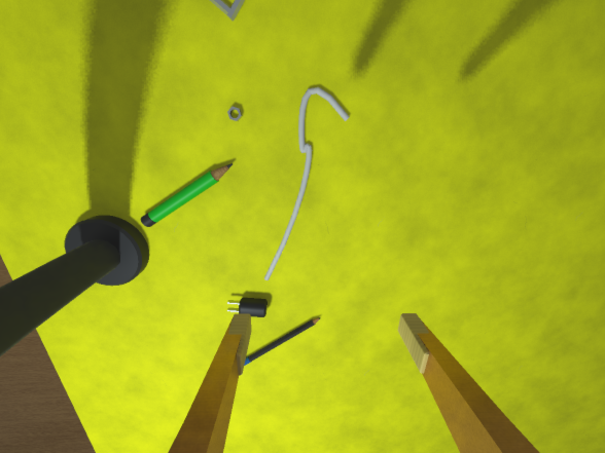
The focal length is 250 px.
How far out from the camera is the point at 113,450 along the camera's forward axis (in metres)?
0.45

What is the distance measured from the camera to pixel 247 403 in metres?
0.42

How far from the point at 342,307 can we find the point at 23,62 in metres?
0.45

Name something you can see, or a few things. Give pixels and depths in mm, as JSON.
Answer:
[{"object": "pencil", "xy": [281, 340], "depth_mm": 370}, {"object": "charger", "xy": [250, 306], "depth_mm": 335}, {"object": "hex key", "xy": [222, 4], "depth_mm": 242}, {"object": "marker", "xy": [183, 196], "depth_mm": 290}, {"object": "nut", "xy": [229, 113], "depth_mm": 271}]

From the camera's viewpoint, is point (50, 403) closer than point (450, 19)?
No

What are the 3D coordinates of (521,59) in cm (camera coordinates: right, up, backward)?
(22.9, 17.5, -27.0)

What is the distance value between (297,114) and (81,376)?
50.9 cm

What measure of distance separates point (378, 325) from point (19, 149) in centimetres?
49.8

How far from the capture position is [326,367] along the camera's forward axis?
1.313ft

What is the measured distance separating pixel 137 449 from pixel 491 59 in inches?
31.13

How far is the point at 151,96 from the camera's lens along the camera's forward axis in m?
0.27

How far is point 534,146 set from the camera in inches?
11.76

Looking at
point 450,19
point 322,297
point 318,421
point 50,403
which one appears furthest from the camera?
point 50,403

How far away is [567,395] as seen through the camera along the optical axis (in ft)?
1.44

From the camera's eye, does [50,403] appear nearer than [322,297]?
No

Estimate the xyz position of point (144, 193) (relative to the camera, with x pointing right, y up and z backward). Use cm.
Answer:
(-18.9, 3.9, -30.2)

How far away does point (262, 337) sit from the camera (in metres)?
0.38

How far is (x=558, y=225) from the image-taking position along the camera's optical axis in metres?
0.33
